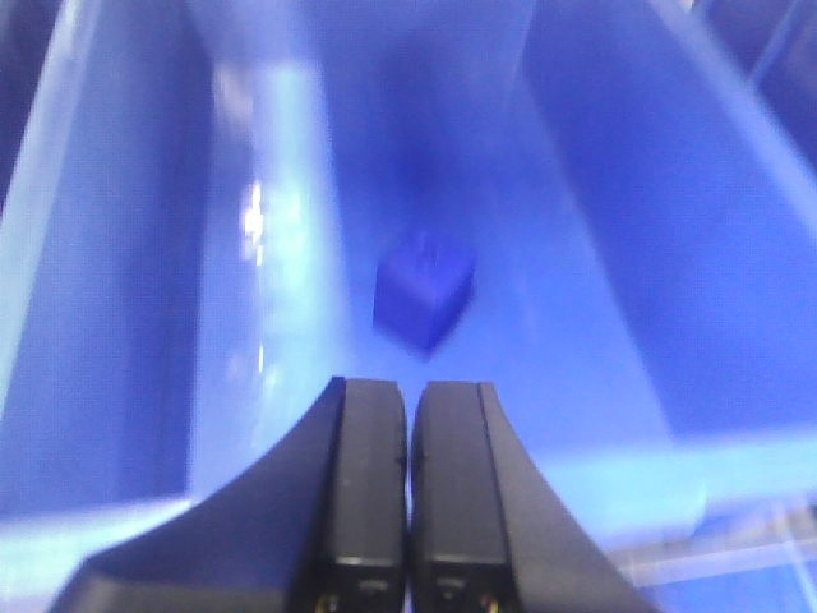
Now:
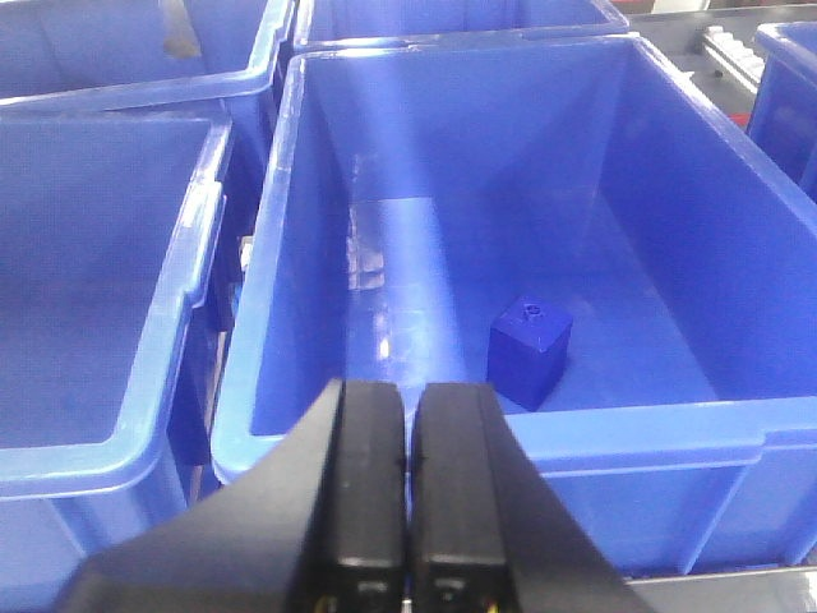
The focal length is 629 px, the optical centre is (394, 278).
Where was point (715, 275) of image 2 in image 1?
[646, 201]
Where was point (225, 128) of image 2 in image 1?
out of view
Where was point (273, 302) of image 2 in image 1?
[44, 289]
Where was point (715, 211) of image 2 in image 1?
[656, 123]
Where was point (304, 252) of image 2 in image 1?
[124, 174]
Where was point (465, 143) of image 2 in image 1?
[359, 0]
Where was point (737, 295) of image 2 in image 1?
[669, 232]
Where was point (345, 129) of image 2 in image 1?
out of view
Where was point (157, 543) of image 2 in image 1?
on the gripper
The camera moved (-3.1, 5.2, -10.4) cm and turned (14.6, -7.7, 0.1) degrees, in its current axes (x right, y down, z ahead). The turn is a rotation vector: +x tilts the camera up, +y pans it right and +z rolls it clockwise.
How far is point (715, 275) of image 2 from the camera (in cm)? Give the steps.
Match in image 1: (646, 201)
Lens distortion: small
With the camera's turn undone = (646, 201) rotated by (-14.6, 7.7, -0.1) degrees = (751, 362)
Disparity in y = 362 − 275 = 87 px
Pixels from centre = 362 − 278 = 84 px
Depth = (focal length × move down − pixels from centre × move ahead) ÷ disparity = (629 × 5.2 − 84 × (-10.4)) ÷ 87 = (3270.8 − (-873.6)) ÷ 87 = 4144.4 ÷ 87 = 47.6 cm
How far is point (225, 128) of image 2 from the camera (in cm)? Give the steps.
Match in image 1: out of view, so can't triangulate
Estimated depth ≈ 51.8 cm
